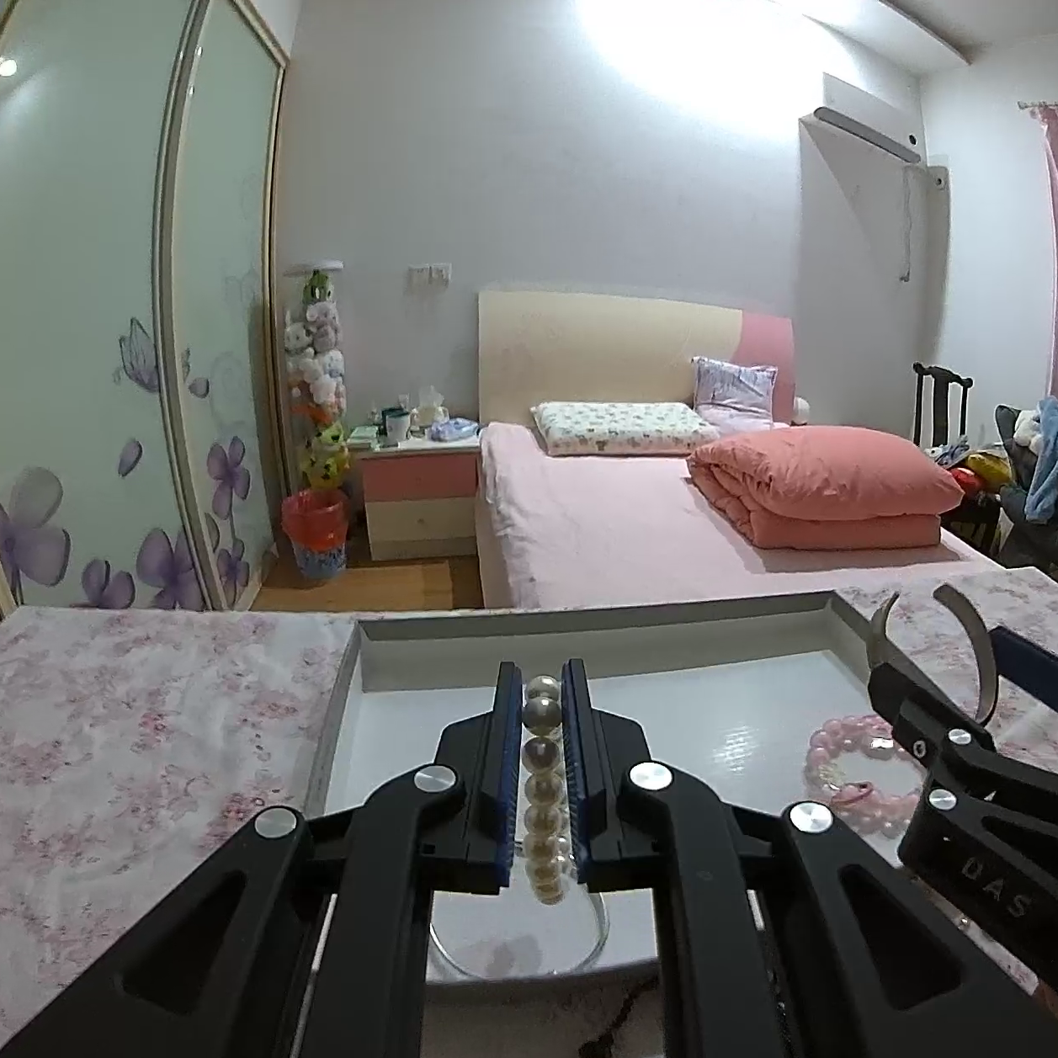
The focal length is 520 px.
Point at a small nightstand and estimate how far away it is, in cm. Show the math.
Position in the image: (418, 488)
Edges: (415, 437), (423, 557)
Span in the image = sqrt((423 - 415)**2 + (557 - 437)**2) = 120 px
True span ~ 46.7 cm
Distance = focal length * true span / span in the image = 520 * 46.7 / 120 = 202.4 cm
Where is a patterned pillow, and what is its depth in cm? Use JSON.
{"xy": [573, 427], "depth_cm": 179.4}
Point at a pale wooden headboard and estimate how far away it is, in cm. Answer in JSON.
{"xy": [582, 348], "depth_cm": 203.6}
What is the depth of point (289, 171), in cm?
156.2
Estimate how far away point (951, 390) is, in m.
2.06
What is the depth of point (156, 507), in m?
1.10
